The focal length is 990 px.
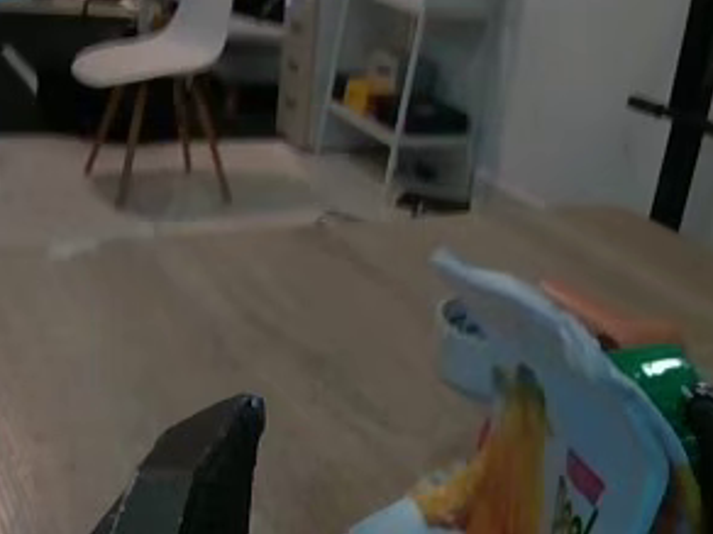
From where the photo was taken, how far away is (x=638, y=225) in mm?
918

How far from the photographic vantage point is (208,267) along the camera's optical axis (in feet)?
2.374

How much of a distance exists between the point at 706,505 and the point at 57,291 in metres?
0.611

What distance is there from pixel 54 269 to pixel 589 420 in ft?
2.098

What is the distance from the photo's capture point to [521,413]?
0.108 m

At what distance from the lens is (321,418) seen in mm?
546

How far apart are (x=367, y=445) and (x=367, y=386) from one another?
6.2 cm

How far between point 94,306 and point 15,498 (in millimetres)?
207

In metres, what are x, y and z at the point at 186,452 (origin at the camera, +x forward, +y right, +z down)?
(0.092, -0.016, 0.017)

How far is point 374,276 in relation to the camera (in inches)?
28.98

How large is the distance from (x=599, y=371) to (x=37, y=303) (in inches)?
23.30

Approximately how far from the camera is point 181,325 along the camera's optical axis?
24.88 inches

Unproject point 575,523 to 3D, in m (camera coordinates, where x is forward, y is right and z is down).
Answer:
(0.095, 0.021, 0.025)

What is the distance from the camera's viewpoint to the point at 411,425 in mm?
546

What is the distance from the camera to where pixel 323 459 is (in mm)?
509

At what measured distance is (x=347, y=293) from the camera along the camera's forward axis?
70.3 centimetres

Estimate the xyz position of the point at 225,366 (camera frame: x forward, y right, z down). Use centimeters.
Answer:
(58.8, -7.8, 5.9)
